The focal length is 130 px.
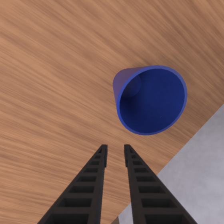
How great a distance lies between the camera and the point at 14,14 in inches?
7.06

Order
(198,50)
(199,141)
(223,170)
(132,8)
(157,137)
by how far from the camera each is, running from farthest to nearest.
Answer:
(199,141) > (223,170) > (157,137) > (198,50) > (132,8)

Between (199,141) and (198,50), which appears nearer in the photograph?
(198,50)

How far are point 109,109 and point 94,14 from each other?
0.500 ft

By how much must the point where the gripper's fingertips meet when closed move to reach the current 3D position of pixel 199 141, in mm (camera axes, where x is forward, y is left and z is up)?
(456, -396, -95)

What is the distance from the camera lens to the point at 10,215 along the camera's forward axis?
32.7 centimetres

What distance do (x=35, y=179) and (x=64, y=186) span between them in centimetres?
6.5

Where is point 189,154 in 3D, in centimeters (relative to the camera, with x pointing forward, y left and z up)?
(61.2, -36.0, -19.9)

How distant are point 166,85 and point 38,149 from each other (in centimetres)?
26.4

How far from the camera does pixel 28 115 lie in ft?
0.78

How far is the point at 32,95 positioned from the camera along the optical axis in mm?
223

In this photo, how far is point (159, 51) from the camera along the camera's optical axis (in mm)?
224

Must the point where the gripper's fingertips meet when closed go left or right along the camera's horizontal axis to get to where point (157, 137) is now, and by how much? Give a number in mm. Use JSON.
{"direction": "right", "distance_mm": 100}

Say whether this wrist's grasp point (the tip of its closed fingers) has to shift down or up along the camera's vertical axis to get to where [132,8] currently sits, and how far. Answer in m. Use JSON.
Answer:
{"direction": "up", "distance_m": 0.194}

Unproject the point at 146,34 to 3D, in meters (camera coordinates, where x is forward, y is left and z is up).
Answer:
(0.212, -0.056, 0.125)

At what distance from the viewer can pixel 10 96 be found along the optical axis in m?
0.22

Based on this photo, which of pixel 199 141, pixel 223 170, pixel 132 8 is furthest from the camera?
pixel 199 141

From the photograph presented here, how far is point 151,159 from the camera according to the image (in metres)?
0.32

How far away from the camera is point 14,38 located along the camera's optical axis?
0.623ft

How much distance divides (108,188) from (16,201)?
22.1 centimetres

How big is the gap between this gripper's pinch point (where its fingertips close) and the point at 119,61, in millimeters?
148

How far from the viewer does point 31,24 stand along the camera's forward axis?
0.610 feet

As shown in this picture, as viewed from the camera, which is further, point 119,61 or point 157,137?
point 157,137

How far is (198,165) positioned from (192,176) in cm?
5.1

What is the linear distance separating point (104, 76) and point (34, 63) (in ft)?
0.36

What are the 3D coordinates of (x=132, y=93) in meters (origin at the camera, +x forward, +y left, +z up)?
(0.243, -0.038, 0.034)

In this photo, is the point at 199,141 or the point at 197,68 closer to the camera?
the point at 197,68
